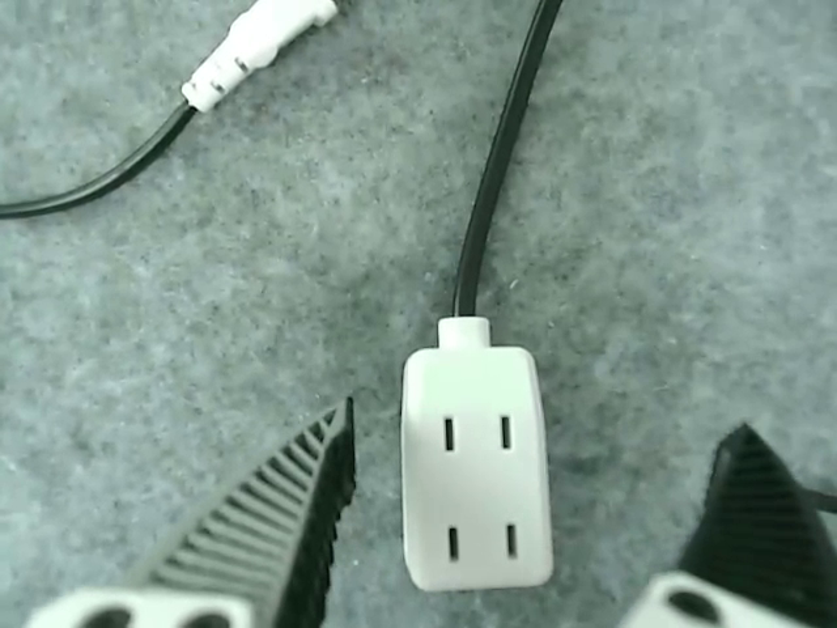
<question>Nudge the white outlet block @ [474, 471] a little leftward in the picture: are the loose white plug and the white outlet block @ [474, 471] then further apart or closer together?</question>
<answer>Closer together.</answer>
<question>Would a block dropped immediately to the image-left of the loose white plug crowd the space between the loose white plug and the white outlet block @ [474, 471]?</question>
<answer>No.</answer>
